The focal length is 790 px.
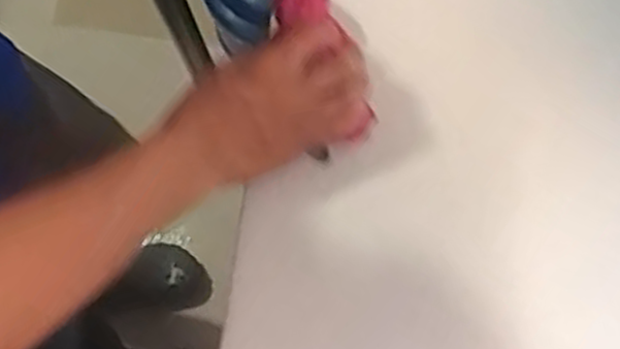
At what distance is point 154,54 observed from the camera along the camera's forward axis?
1679 mm

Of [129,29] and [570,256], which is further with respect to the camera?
[129,29]

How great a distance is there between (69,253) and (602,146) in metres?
0.409

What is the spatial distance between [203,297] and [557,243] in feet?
3.049

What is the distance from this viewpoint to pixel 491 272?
0.577 meters

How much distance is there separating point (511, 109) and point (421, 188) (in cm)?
10.3

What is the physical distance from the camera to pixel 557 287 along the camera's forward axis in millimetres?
570

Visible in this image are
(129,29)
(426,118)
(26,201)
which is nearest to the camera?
(26,201)

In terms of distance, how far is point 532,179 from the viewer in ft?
1.998

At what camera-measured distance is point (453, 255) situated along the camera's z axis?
580 mm

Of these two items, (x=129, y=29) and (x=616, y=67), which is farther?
(x=129, y=29)

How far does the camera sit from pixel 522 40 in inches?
25.66

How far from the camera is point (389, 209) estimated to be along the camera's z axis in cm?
59.2

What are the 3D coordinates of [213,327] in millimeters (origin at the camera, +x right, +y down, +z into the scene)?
(-173, 277, 1411)

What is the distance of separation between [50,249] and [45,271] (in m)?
0.017

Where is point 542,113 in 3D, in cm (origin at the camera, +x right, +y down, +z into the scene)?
(18.8, -4.9, 63.0)

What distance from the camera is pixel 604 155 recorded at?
0.613 meters

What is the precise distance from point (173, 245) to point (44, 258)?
995mm

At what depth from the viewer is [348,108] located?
1.929 feet

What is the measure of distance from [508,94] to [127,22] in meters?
1.190

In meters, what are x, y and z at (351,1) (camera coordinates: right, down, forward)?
(0.035, -0.138, 0.651)

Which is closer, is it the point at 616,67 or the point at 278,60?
the point at 278,60

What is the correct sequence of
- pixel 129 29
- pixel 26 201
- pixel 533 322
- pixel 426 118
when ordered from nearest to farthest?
pixel 26 201 → pixel 533 322 → pixel 426 118 → pixel 129 29
